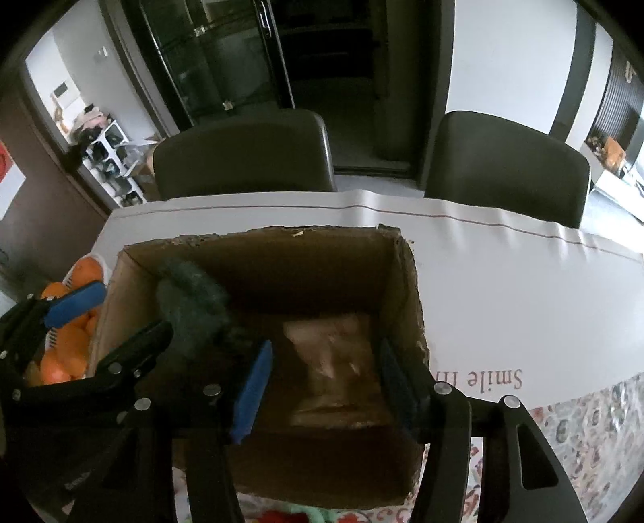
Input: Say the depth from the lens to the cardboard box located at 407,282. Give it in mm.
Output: 130 millimeters
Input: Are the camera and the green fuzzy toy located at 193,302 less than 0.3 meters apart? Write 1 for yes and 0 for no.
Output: 1
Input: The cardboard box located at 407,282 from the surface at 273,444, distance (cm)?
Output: 21.6 centimeters
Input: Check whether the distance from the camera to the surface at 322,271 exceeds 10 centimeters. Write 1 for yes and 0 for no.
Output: 1
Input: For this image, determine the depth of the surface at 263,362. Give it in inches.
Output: 3.9 inches
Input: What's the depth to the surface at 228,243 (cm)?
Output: 15.3 centimeters
